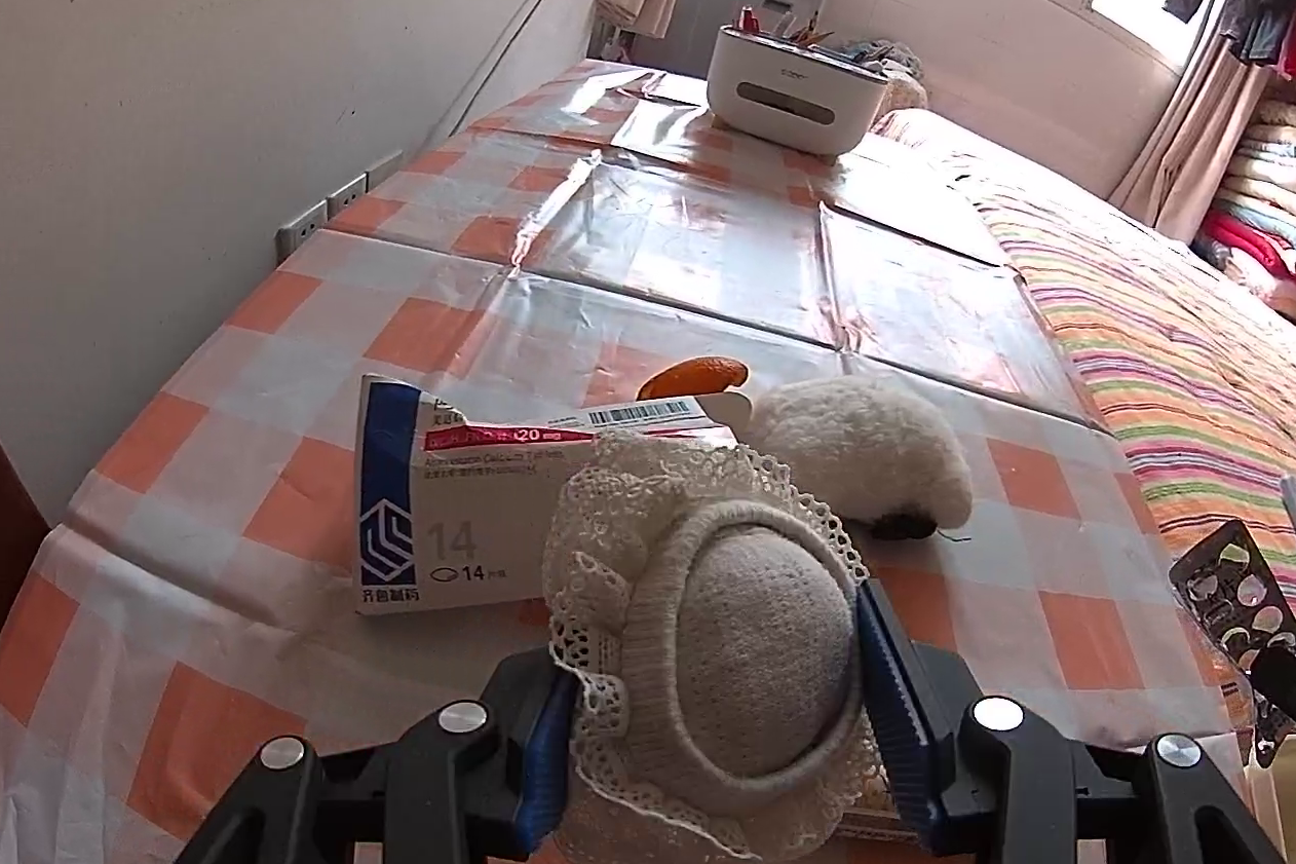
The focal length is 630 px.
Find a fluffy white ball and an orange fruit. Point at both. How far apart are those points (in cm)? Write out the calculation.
Fluffy white ball: pixel (865, 448), depth ~ 24.4 cm
Orange fruit: pixel (695, 376), depth ~ 25.7 cm
Offset in the image plane ~ 7.3 cm
Depth offset = 25.7 - 24.4 = 1.3 cm
Straight-line distance = sqrt(offset in the image plane**2 + depth offset**2) = sqrt(7.3**2 + 1.3**2) = 7.4 cm
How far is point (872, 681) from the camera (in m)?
0.096
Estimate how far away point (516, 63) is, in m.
0.946
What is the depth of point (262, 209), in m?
0.455
